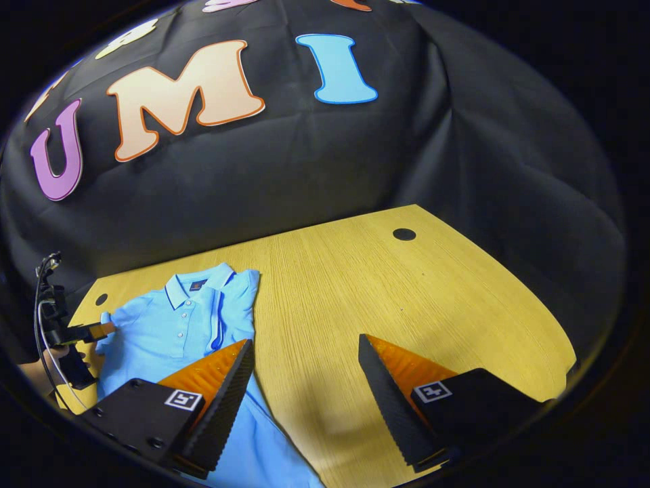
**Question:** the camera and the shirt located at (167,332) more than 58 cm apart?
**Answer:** No

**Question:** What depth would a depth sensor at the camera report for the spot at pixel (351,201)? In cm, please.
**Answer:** The camera sees the spot at pixel (351,201) at a depth of 57.3 cm.

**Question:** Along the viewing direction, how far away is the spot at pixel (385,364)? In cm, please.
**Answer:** From the viewpoint of this photo, the spot at pixel (385,364) is 10.0 cm away.

